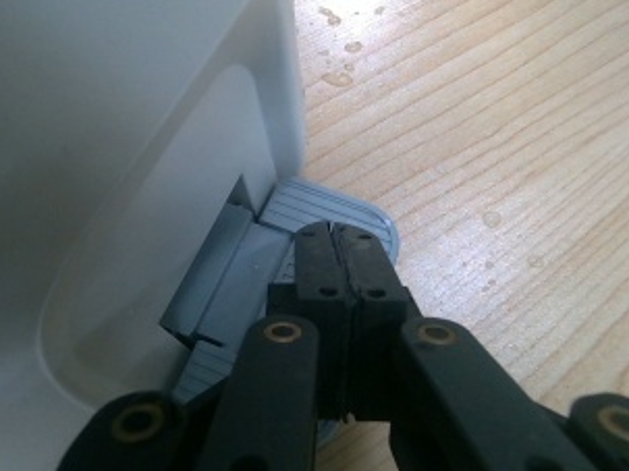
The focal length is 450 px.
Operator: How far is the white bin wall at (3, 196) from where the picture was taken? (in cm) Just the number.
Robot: 4.6
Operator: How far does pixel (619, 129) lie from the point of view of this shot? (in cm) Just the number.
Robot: 14.4
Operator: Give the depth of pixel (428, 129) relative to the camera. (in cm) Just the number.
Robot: 14.8
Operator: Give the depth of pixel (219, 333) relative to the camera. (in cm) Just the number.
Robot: 9.3
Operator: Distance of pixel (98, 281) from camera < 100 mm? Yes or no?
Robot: yes
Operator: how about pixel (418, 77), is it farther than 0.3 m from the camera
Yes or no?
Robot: no
